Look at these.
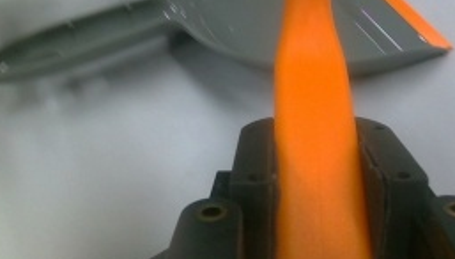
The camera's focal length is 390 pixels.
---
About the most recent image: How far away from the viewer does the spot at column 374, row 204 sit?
Maybe 0.077 meters.

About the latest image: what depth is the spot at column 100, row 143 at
The depth is 0.226 meters.

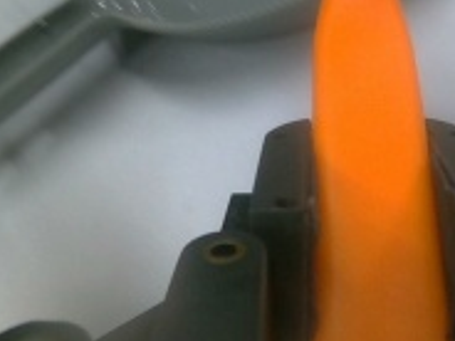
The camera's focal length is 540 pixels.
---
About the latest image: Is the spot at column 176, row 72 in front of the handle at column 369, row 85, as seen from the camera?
no

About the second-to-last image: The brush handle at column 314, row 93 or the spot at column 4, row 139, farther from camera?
Farther: the spot at column 4, row 139

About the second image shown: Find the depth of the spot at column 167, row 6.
Close to 0.267 meters.

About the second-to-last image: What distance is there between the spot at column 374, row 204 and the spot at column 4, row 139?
My estimate is 0.226 meters.

